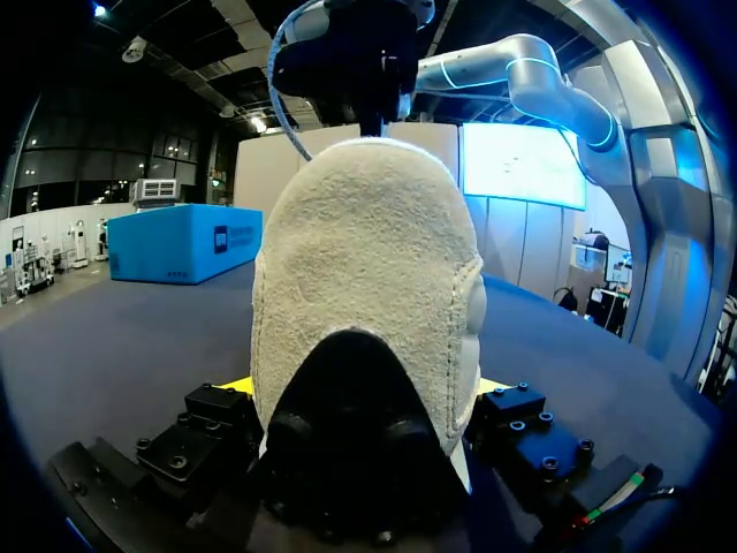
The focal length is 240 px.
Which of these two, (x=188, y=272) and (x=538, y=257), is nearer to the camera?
(x=188, y=272)

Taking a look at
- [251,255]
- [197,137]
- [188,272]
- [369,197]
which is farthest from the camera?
[197,137]

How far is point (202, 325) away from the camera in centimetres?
21.2

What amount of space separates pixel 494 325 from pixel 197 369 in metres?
0.303

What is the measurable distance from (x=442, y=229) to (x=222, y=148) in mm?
6880

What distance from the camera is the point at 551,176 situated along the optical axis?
132.7cm

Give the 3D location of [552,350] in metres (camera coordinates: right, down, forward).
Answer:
(0.190, 0.070, 0.188)

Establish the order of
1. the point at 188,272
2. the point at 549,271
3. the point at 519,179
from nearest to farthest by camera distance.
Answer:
the point at 188,272, the point at 519,179, the point at 549,271

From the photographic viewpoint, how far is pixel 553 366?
0.161 metres

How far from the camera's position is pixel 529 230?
204.4 centimetres

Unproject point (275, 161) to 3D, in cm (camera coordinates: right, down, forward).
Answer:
(-96.8, -128.3, 224.8)

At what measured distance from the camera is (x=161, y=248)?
0.325 meters

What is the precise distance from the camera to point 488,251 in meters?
2.161

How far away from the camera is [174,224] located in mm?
316

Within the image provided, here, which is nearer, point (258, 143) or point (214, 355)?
point (214, 355)

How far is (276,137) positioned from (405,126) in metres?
1.376

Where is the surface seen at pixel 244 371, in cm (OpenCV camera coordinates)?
(-8.8, 6.5, 15.3)

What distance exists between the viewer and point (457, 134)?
1.785 metres

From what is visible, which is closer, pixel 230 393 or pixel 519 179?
pixel 230 393

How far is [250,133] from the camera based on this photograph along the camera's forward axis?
4841 mm

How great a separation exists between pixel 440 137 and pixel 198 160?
5.900 meters

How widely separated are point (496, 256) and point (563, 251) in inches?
39.20

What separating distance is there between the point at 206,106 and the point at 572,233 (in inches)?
296.34
